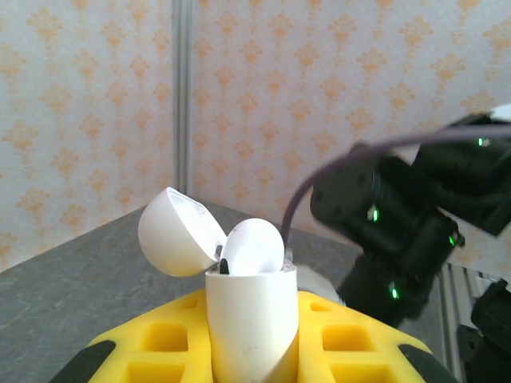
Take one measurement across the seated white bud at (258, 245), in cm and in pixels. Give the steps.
Real span: about 1.4 cm
Edge pixels: (223, 248), (283, 244)
Span in pixels = sqrt((283 - 223)^2 + (248 - 244)^2) = 60 px
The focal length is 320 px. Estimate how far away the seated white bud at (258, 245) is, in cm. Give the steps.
Depth = focal length * real span / span in pixels = 320 * 1.4 / 60 = 7.5 cm
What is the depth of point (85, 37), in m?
0.609
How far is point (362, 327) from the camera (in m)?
0.068
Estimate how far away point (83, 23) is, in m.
0.600
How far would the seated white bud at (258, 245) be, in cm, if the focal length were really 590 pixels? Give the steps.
Depth = focal length * real span / span in pixels = 590 * 1.4 / 60 = 13.8 cm
